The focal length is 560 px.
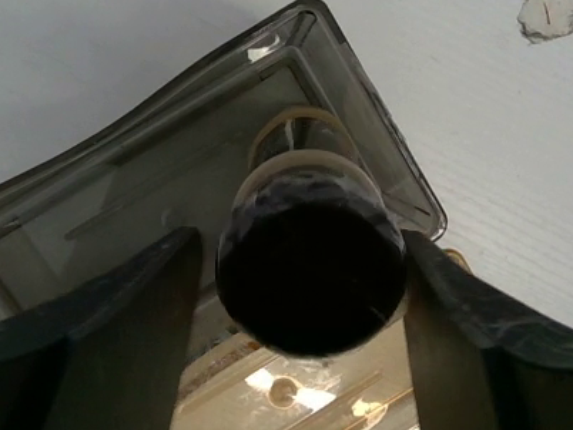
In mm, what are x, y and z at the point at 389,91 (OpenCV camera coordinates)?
(42, -50, 222)

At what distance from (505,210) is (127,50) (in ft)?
0.545

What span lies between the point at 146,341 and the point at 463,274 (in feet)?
0.205

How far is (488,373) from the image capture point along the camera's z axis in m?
0.069

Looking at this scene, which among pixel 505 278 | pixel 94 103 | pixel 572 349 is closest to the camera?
pixel 572 349

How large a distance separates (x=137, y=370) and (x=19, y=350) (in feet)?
0.111

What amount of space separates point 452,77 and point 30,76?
0.165 m

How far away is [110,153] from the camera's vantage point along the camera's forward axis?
0.218m

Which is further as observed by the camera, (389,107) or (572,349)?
(389,107)

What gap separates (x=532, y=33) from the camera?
22.1cm

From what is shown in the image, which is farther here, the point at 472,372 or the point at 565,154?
the point at 565,154

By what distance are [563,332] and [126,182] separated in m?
0.176

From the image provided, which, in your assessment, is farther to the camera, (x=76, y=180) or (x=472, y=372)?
(x=76, y=180)

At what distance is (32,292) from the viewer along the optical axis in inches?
8.86

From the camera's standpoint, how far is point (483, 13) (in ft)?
0.718

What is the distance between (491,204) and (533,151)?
2.9cm

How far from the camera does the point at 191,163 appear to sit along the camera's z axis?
0.220m

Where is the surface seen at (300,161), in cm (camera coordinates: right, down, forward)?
(0.4, -1.4, 14.5)

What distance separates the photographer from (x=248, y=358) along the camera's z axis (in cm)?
23.4

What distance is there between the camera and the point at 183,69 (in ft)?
0.704

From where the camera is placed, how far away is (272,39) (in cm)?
21.5

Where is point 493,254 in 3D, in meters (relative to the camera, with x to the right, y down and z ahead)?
(0.089, 0.017, 0.235)

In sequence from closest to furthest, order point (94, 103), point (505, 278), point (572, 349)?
point (572, 349) < point (94, 103) < point (505, 278)
